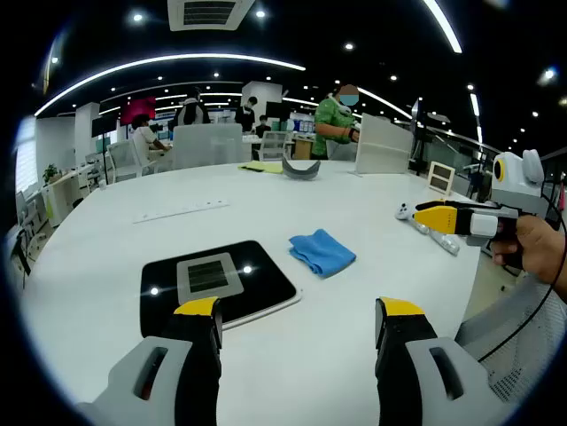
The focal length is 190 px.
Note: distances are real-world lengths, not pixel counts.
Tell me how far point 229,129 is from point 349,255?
106.4 cm

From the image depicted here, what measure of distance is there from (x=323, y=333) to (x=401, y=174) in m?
1.652

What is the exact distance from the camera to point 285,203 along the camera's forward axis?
51.9 cm

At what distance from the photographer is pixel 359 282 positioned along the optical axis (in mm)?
273

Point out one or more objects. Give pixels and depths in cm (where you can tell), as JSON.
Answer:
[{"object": "folded blue cleaning cloth", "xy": [322, 252], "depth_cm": 31.7}, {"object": "grey curved headset", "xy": [301, 175], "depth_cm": 77.2}, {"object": "flat black rectangular mirror", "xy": [257, 284]}]

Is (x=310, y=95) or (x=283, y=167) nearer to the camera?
(x=283, y=167)

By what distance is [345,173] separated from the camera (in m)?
1.027

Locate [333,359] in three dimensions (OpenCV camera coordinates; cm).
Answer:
(4.2, 15.3, 15.7)

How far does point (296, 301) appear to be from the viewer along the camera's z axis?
229 millimetres

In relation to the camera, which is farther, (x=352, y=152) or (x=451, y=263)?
(x=352, y=152)

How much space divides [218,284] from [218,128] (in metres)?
1.046

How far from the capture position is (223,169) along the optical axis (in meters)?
0.788

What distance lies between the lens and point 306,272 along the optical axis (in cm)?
28.4

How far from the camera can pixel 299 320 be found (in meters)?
0.202

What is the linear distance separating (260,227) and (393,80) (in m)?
4.943

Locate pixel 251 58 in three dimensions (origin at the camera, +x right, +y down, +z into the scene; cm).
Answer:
(-97.5, -358.3, 301.7)

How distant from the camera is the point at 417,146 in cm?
158.8

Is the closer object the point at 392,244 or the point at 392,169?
the point at 392,244
